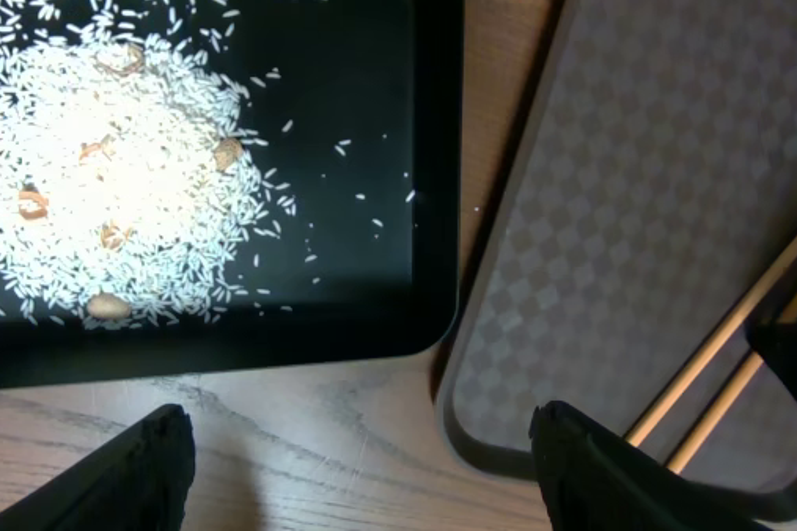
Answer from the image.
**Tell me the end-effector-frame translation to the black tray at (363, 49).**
0.3 cm right; 5.1 cm up; 19.1 cm forward.

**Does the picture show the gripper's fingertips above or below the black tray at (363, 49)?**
Below.

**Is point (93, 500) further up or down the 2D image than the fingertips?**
Down.

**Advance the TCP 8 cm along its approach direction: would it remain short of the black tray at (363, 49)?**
Yep.

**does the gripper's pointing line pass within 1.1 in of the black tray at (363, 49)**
Nope.

